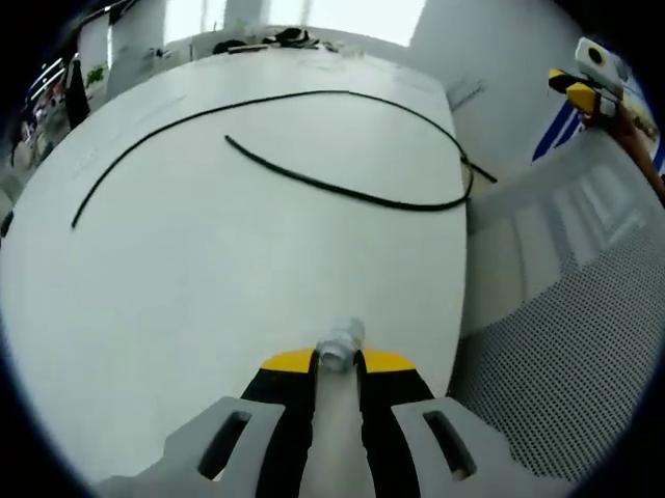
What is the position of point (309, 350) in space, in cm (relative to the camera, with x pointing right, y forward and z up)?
(-1.4, 10.6, -5.2)

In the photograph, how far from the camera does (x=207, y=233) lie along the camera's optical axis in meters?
0.152

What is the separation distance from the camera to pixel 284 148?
0.744 feet

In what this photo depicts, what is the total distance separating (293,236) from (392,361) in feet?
0.377

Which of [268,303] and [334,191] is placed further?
[334,191]

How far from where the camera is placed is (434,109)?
489 millimetres

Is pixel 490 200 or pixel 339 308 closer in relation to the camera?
pixel 339 308

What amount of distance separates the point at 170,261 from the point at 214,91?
0.409 m

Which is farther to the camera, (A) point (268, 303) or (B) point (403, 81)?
(B) point (403, 81)

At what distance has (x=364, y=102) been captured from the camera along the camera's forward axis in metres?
0.371

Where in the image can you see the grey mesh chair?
(561,341)

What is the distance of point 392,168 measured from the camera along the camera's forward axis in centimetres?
24.4

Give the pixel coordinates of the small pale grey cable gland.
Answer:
(338, 348)

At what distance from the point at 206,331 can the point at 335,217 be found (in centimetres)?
13.3

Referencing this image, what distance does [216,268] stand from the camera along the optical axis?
0.457 feet

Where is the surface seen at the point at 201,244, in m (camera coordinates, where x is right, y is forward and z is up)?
(-0.103, 0.146, 0.005)

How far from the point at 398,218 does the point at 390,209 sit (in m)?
0.013

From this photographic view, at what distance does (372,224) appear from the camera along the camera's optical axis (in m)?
0.188

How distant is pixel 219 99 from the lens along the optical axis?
294 mm
